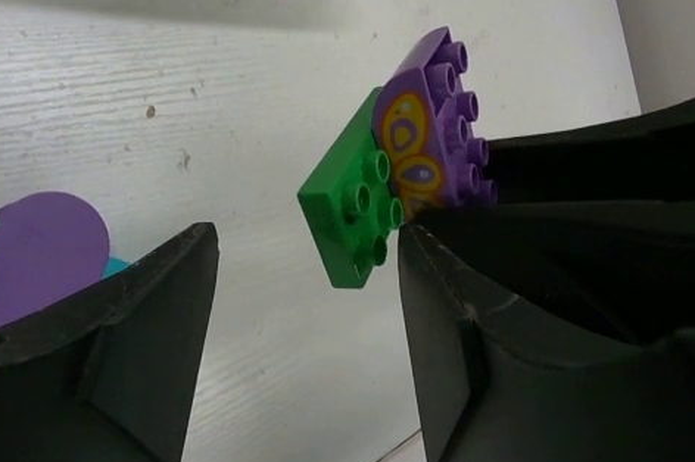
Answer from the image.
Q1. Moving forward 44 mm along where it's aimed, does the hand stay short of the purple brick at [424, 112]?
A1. no

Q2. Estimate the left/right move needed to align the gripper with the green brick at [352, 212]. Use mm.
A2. right: 10 mm

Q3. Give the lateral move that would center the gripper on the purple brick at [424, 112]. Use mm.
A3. right: 29 mm

